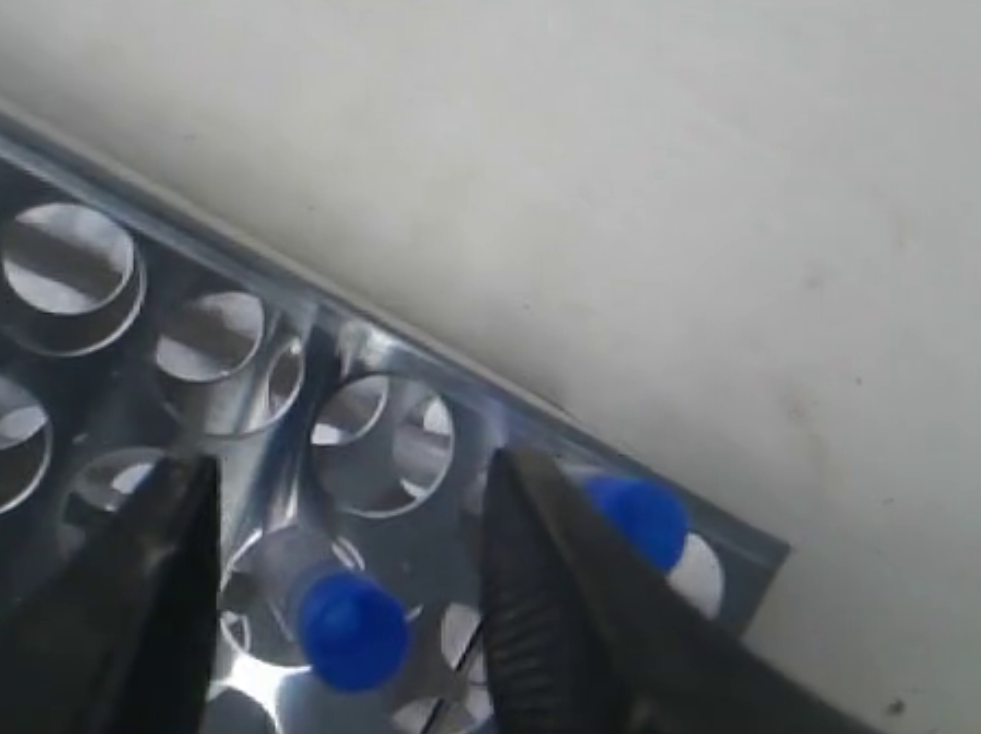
1. Check whether the blue cap at column 352, row 625 sits less than 3 cm away from the jaw tips. Reply YES or NO.
YES
